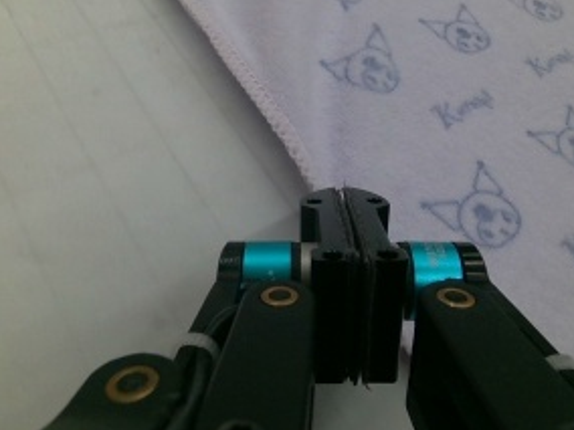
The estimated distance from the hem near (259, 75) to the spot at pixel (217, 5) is 4.0 cm.
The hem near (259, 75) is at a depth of 13.1 cm.
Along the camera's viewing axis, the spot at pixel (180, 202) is 11.5 cm out.
